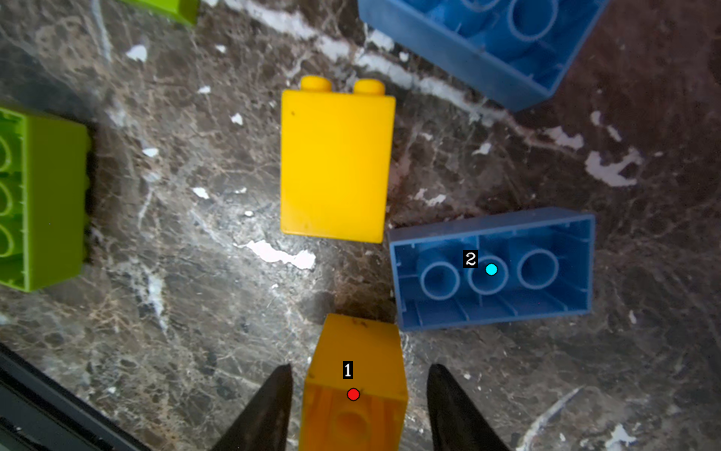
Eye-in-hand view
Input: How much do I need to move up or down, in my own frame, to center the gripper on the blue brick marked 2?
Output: up 37 millimeters
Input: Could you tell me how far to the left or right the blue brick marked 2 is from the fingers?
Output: right 48 millimeters
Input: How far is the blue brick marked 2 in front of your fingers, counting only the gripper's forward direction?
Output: about 12 millimeters
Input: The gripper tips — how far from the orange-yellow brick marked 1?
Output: about 18 millimeters
